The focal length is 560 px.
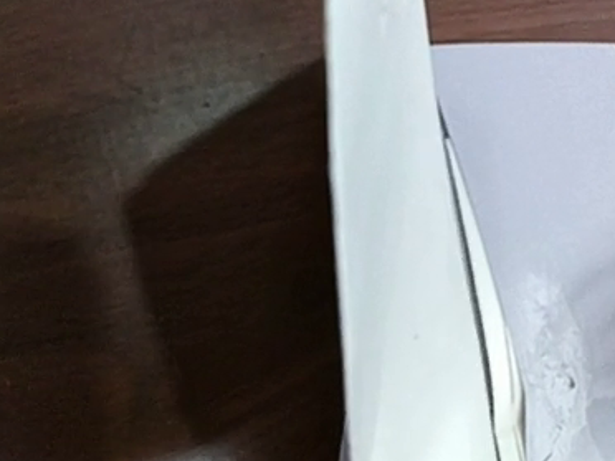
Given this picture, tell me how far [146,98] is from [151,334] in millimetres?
58

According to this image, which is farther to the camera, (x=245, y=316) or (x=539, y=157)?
(x=539, y=157)

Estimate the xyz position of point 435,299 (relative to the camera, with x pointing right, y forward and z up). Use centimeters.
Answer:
(3.2, 13.6, -1.7)

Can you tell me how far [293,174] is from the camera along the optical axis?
0.474 ft

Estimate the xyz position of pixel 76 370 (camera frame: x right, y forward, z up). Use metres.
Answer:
(-0.057, 0.126, -0.034)

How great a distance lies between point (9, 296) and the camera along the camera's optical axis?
4.79 inches

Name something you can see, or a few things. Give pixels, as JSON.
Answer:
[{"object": "sheet", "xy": [414, 304]}]

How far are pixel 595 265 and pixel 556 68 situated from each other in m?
0.071

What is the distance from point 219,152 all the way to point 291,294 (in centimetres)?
4.1

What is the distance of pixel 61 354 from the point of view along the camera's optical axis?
0.411 ft

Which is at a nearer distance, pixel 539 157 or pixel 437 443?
pixel 437 443

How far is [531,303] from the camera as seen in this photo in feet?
0.542

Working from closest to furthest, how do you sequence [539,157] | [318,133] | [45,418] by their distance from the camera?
[45,418] → [318,133] → [539,157]

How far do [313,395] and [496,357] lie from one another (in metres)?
0.055

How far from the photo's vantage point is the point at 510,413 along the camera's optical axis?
6.19 inches

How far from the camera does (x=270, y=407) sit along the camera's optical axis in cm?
14.1

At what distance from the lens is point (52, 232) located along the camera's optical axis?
125 millimetres

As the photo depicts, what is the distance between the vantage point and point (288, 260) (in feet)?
0.471
